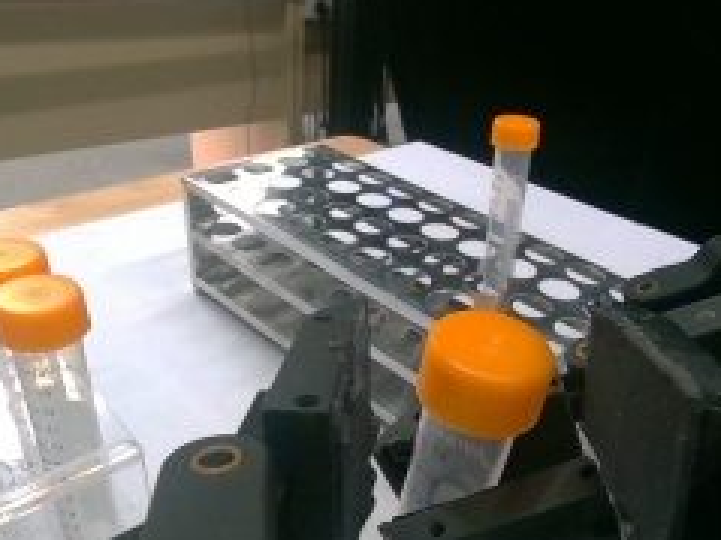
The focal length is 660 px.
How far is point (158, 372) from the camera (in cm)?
32.7
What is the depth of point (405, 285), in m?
0.275
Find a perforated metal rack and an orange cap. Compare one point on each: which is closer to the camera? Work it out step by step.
Perforated metal rack: pixel (318, 230), depth ≈ 31.1 cm
Orange cap: pixel (487, 372), depth ≈ 9.7 cm
Depths: 9.7 < 31.1
Closer: orange cap
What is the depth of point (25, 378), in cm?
16.3
